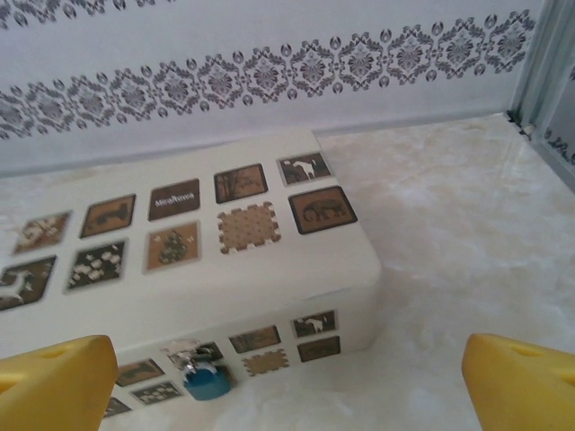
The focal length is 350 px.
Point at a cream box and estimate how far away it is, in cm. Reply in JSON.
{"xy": [207, 278], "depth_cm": 21.1}
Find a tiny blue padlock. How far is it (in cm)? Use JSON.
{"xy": [207, 382], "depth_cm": 21.9}
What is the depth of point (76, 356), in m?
0.078
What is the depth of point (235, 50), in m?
0.428
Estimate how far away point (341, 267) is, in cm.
20.4
